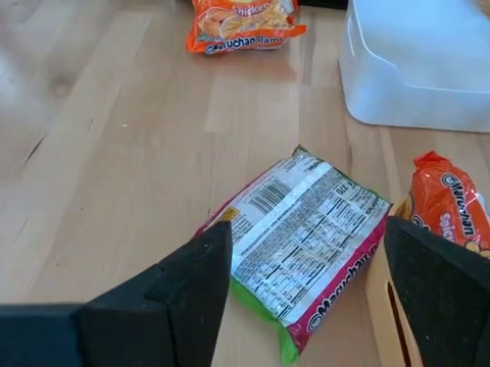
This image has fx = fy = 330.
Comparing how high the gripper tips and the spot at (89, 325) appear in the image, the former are higher.
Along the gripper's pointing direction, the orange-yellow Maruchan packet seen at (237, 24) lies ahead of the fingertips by 31.6 cm.
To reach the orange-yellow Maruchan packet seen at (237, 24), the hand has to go left.
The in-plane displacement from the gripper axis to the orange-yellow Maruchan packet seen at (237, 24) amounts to 5.0 cm left and 9.2 cm up.
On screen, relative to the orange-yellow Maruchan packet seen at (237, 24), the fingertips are lower.
